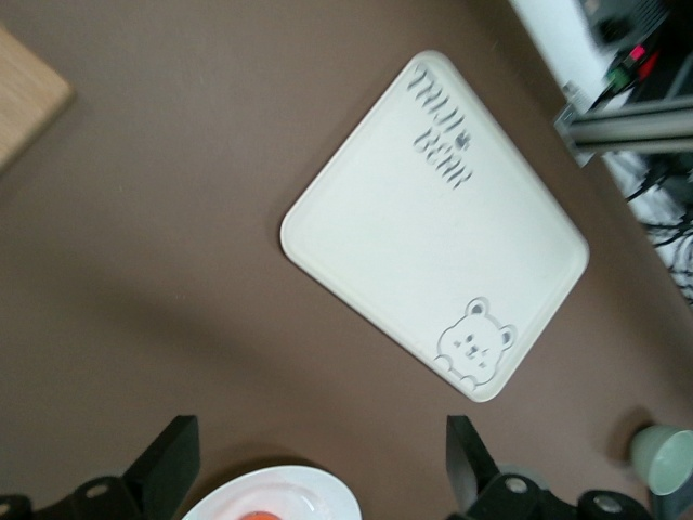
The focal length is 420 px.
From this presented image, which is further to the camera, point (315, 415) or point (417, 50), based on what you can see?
point (315, 415)

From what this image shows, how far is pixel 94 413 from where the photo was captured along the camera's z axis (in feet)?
1.263

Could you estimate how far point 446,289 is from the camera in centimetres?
51.5

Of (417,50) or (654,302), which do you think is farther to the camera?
(654,302)

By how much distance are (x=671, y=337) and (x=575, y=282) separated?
11.34 inches

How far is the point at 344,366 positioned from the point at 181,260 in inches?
8.43

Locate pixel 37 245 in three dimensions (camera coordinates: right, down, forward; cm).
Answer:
(-25.8, -1.6, 34.2)

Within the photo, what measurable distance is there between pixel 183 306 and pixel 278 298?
92 mm

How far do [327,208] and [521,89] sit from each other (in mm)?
284

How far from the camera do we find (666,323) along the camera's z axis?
28.02 inches

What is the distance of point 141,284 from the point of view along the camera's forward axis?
1.245 ft

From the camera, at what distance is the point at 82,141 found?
34.1 centimetres

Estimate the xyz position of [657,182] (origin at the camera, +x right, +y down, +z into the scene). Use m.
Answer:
(0.463, -0.123, 0.625)

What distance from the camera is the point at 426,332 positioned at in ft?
1.689

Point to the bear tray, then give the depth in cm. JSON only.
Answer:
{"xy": [433, 238], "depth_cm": 49.3}

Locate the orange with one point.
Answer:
(257, 516)

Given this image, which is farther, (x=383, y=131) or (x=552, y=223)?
(x=552, y=223)

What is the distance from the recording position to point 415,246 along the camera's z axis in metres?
0.485

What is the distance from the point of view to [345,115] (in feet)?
1.390
